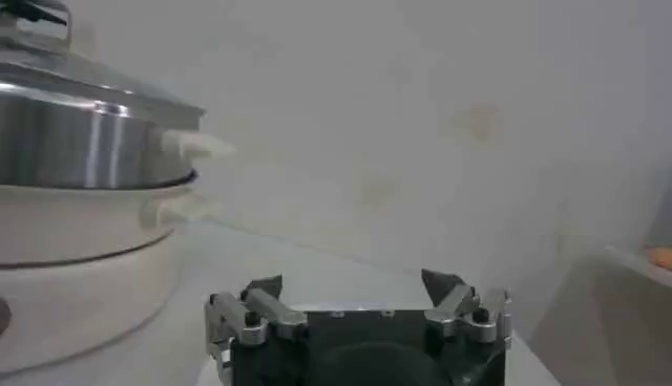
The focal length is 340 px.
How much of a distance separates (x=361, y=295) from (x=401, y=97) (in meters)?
0.359

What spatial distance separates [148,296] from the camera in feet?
1.075

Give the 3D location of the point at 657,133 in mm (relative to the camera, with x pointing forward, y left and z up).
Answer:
(618, -583, 117)

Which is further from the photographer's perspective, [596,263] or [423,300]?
[596,263]

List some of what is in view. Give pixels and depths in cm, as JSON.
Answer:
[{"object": "steamer wall", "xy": [74, 136], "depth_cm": 22.6}]

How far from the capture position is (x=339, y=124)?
0.644 m

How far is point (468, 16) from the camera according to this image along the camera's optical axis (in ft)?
1.961

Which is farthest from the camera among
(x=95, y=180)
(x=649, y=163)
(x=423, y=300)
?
(x=649, y=163)

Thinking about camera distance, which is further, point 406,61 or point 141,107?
point 406,61

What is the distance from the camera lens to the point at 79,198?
239 mm

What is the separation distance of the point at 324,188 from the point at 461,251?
29.5cm

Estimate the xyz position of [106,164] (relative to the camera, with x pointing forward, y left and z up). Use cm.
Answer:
(24.6, 16.8, 2.5)

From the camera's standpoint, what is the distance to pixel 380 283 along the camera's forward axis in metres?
0.588

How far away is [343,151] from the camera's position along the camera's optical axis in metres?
0.652

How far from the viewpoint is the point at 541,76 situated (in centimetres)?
60.9

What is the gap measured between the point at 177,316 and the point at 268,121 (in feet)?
1.302

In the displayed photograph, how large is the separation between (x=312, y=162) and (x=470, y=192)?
308mm

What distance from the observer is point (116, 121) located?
241mm
